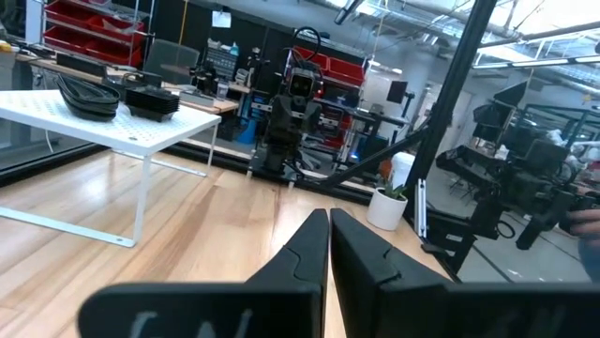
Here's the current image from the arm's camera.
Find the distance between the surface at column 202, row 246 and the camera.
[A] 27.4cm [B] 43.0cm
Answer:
B
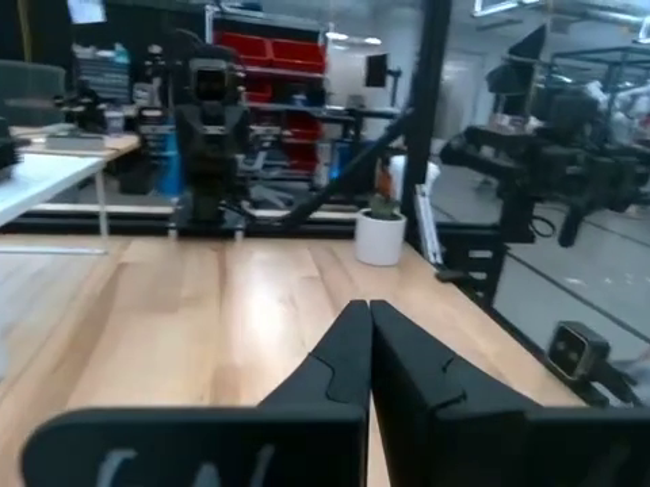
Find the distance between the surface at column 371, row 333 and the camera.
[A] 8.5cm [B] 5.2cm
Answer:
A
